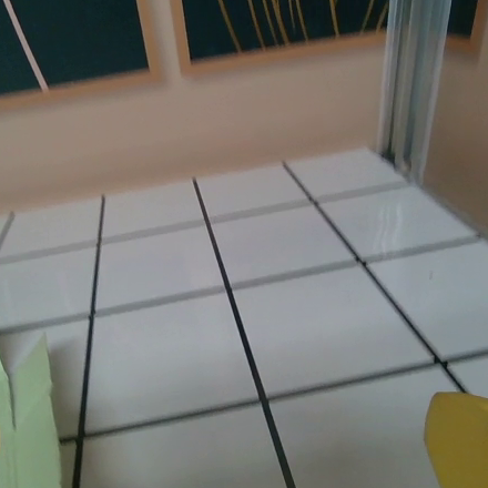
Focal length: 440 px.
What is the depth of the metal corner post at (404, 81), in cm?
44.8
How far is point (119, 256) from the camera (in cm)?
37.3
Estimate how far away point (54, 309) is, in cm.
32.6
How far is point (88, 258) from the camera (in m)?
0.38
